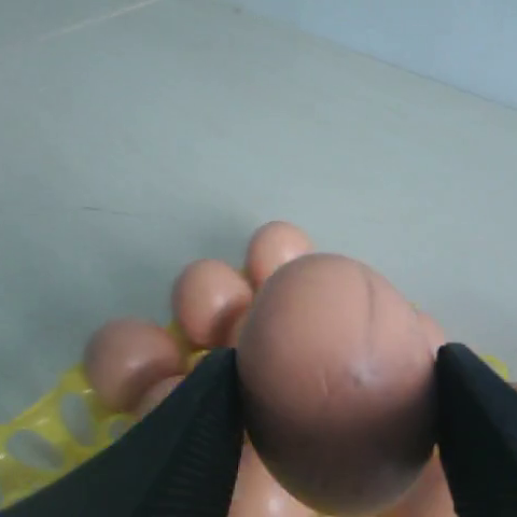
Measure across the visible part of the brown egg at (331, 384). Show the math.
Physical size: about 3.8 cm
Endpoints: (241, 384), (434, 384)
Size in pixels = 434 - 241 = 193 px
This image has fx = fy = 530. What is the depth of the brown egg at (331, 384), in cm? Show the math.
Depth = focal length * physical size / size in pixels = 530 * 3.8 / 193 = 10.4 cm
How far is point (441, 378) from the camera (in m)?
0.11
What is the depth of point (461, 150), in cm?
47.2
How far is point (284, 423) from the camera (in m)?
0.08
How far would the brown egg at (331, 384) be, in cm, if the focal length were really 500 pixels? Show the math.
Depth = focal length * physical size / size in pixels = 500 * 3.8 / 193 = 9.8 cm
